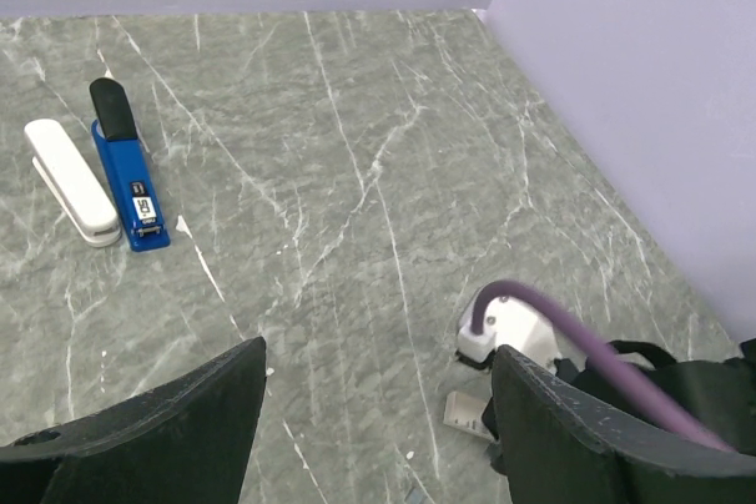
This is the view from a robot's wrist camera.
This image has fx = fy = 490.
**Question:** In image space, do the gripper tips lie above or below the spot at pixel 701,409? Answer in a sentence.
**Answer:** In the picture, the gripper tips are above the spot at pixel 701,409.

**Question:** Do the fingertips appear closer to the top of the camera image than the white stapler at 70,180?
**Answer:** No.

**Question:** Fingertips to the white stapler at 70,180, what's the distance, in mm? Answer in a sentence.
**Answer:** I'd put it at 368 millimeters.

